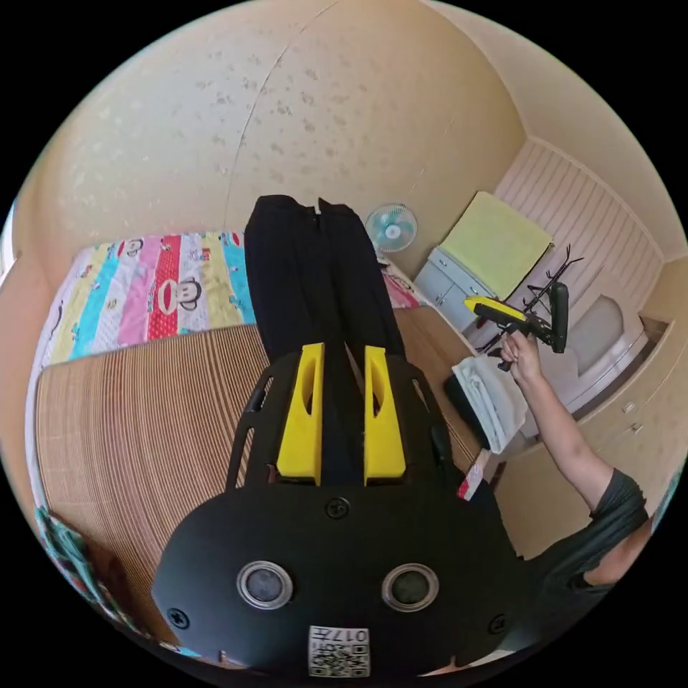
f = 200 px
In terms of depth, which comes first from the camera: the spot at pixel 374,173 or the spot at pixel 432,370? Answer: spot at pixel 432,370
Depth of the spot at pixel 231,205 from the viewer in inches? Answer: 36.6
Determine whether the spot at pixel 215,225 or the spot at pixel 205,451 is closer to the camera. Answer: spot at pixel 205,451
In this image, is the spot at pixel 182,349 over 30 inches away from the camera? Answer yes or no. Answer: No
camera to the spot at pixel 339,198 distance pls
Report lengths in inches. Answer: 50.0
How far is the spot at pixel 182,349 from the spot at pixel 432,370 in inches? Answer: 41.3
What's the 3D distance the spot at pixel 231,205 to the spot at pixel 205,451 in inches? Answer: 51.9
